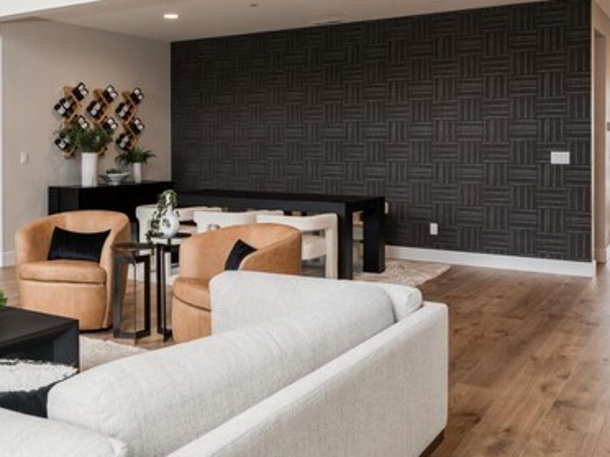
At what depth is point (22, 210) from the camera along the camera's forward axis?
6.95 m

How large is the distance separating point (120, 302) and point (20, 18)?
3404 mm

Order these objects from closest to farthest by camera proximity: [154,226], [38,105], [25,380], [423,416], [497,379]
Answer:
[25,380] → [423,416] → [497,379] → [154,226] → [38,105]

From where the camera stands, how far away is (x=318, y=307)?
6.97 feet

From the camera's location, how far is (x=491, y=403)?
11.2 feet

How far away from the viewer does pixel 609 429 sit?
3166mm

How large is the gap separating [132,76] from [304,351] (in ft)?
23.0

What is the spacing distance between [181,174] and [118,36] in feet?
6.12

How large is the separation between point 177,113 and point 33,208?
8.10 feet

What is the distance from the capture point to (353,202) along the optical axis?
252 inches

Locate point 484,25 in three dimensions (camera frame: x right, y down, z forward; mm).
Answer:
(1691, -1935, 7041)

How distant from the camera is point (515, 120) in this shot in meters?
7.03

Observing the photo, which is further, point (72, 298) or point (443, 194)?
point (443, 194)

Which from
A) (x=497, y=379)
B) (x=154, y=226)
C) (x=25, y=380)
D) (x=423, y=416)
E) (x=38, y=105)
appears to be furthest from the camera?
(x=38, y=105)

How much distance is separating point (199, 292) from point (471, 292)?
2848mm

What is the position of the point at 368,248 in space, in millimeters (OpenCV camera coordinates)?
(574, 177, 6864)

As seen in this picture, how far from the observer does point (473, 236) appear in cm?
731

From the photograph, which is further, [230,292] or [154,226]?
[154,226]

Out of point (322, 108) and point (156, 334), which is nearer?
point (156, 334)

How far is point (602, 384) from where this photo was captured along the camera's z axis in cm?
375

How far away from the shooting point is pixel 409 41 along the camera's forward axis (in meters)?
7.42

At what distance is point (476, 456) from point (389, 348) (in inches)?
40.1

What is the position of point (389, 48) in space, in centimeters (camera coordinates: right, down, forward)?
(86, -186, 752)
